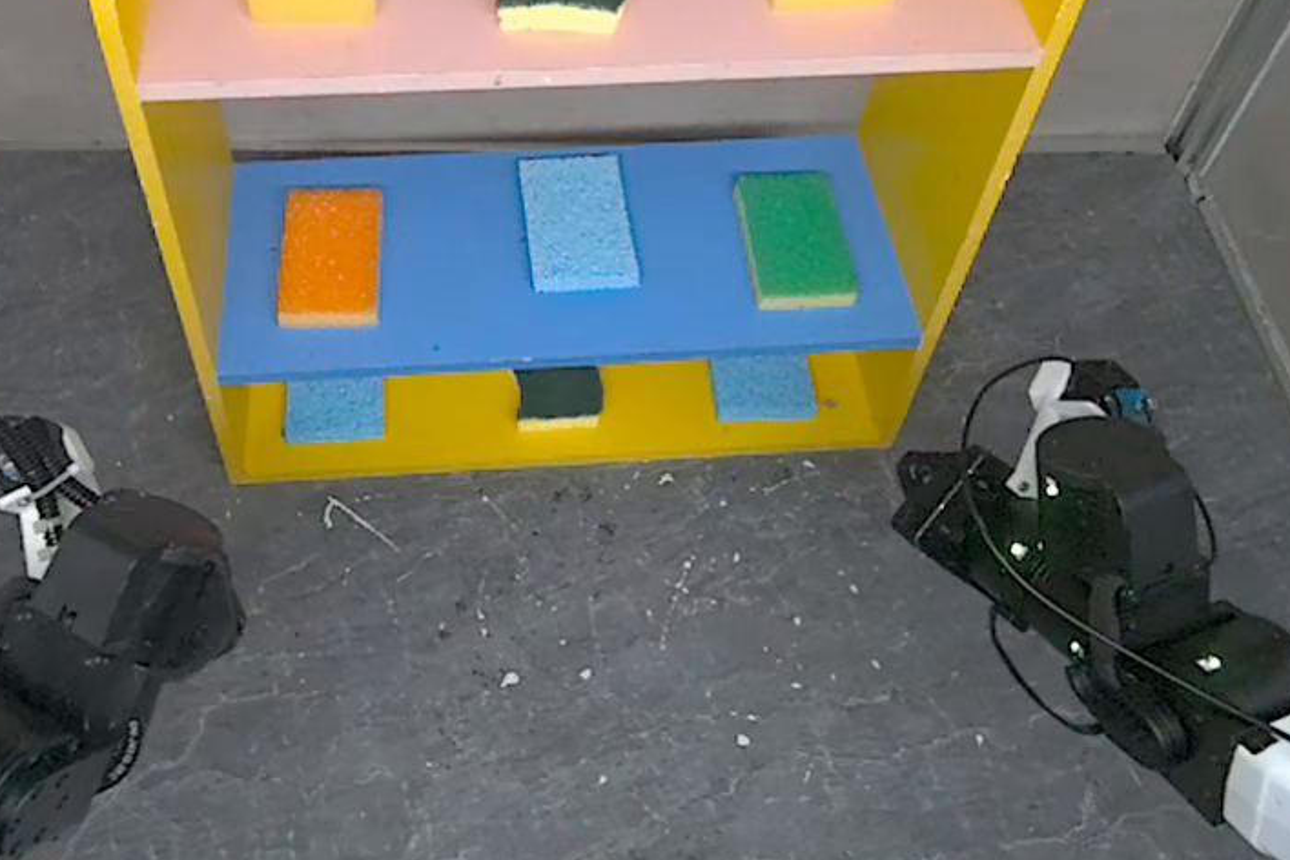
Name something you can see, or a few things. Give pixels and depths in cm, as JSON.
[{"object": "orange sponge", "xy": [330, 241], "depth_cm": 95.6}, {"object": "yellow shelf with coloured boards", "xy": [614, 157], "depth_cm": 100.6}]
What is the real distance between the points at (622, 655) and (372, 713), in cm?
17.6
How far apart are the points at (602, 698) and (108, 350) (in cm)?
48.9
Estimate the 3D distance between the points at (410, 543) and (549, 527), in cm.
10.3
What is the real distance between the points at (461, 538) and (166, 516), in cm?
41.0
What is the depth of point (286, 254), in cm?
94.4
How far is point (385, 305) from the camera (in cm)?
93.6
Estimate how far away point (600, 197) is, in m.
0.982
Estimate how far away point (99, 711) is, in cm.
55.0
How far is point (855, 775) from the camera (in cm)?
87.2
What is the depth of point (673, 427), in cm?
102.3
